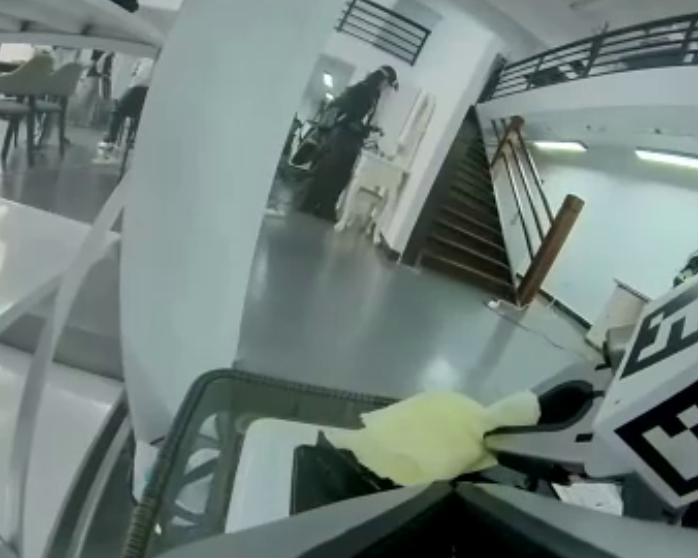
1. Now find how far the spot at 395,164 is from the spot at 635,259. (Unit: feet)
9.5 feet
2. When you look at this picture and think about how far things are from the camera, which would you say is nearer, the spot at 566,89 or the spot at 635,259?
the spot at 635,259
3. Who's closer to the camera, the spot at 585,228 or the spot at 160,352?
the spot at 160,352
4. In three-dimensional space, how far apart are the spot at 447,240 and the spot at 612,468, in feet?
10.2 feet
5. Guess how far the spot at 612,468 is from the lens. (Unit: feet)
0.3 feet
6. Give me the depth of the spot at 395,164. (Unit: feet)
9.7 feet
7. Where along the depth axis is the spot at 447,240, counting from the camera, in feet?
10.0 feet
